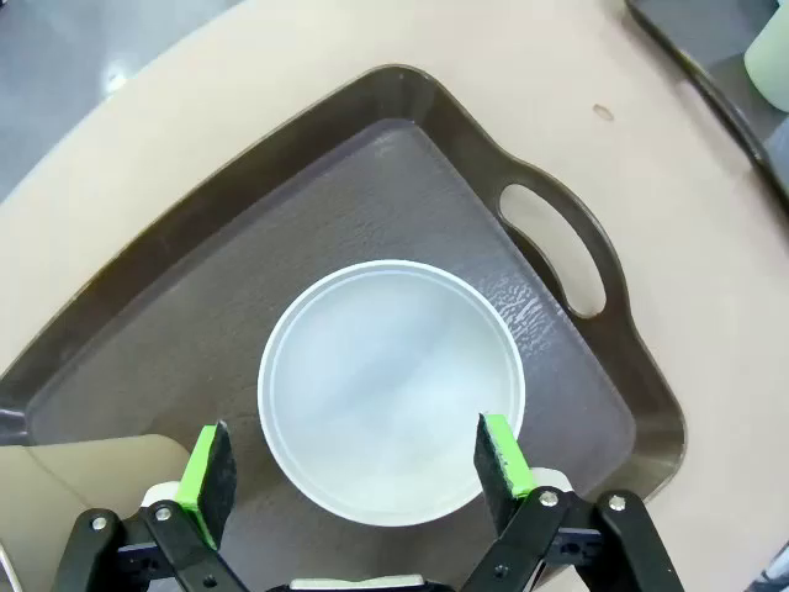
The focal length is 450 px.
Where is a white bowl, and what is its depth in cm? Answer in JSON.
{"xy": [392, 389], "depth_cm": 23.0}
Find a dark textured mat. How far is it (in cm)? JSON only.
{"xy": [371, 210], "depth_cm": 25.0}
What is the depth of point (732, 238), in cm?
23.8
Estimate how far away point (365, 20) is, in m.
0.27
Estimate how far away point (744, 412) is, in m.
0.22
